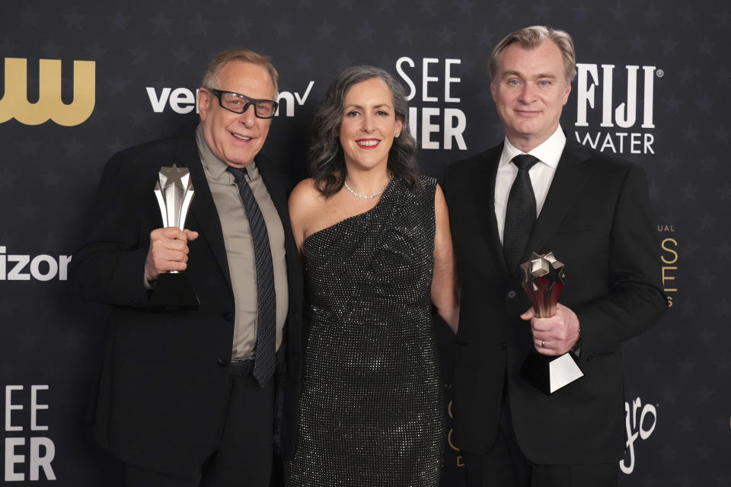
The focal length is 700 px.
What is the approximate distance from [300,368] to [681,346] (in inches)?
71.8

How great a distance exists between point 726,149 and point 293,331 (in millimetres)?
2119

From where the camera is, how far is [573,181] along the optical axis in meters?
2.04

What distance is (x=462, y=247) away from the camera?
214cm

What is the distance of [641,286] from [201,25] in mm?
1882

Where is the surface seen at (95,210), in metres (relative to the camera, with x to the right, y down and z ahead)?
(-0.78, -0.10, 2.02)

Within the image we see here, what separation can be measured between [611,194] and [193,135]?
1268mm

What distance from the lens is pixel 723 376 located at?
9.97ft

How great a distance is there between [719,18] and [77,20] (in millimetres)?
2659

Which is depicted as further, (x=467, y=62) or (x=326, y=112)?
(x=467, y=62)

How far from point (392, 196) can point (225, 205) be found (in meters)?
0.51

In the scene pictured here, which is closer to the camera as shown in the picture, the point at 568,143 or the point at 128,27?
the point at 568,143

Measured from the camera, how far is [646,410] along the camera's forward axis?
9.87 feet

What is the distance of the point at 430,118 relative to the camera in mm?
2863

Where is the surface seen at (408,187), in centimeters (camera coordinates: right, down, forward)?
(14, -18, 223)

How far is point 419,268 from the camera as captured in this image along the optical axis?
2129mm

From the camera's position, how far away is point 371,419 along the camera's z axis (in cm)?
210

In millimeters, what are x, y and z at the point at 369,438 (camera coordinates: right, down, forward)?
(13, 589, 2104)

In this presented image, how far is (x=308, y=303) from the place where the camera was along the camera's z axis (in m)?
2.19

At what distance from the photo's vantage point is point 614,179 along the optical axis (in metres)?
2.02

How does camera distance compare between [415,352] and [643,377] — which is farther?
[643,377]
